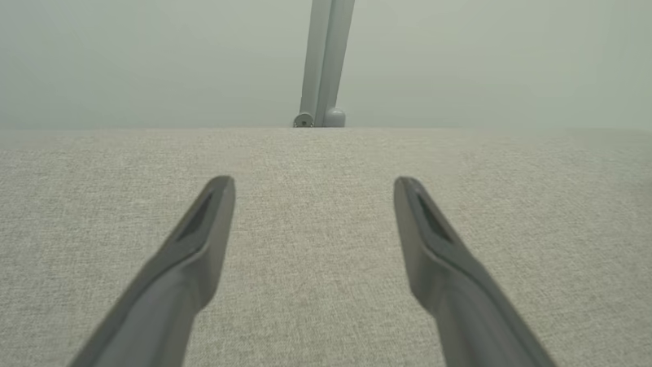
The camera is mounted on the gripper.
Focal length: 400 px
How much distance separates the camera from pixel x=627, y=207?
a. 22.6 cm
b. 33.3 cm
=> b. 33.3 cm
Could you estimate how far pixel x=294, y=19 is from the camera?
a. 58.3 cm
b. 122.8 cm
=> a. 58.3 cm
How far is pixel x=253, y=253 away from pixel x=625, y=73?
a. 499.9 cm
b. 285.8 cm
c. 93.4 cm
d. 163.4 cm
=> c. 93.4 cm
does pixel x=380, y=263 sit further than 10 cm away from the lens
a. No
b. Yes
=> b. Yes
